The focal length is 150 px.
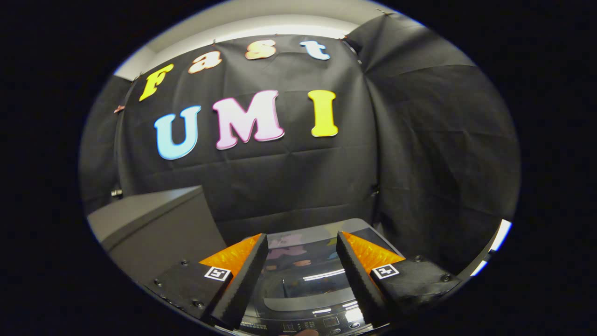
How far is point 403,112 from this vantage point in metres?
0.60

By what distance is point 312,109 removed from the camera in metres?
0.75

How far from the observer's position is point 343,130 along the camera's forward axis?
799 millimetres

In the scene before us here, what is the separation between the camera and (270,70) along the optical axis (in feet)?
2.20

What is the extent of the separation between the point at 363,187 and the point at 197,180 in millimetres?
927

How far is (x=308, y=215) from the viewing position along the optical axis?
0.80 m

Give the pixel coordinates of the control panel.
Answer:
[322, 323]

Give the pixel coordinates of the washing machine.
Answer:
[303,280]

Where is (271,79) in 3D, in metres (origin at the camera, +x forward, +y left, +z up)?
(0.680, 0.165, 0.606)

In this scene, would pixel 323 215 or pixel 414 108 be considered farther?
pixel 323 215

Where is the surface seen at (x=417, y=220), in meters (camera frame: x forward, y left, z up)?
(0.616, -0.628, -0.285)

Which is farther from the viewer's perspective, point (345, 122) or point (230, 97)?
point (345, 122)

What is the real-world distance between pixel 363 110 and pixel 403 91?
0.30 metres

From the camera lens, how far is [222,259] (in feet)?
0.27

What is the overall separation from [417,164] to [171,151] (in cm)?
128.9

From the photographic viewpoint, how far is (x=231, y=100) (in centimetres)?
64.9

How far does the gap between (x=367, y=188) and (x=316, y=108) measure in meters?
0.61

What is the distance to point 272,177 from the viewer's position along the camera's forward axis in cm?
73.7
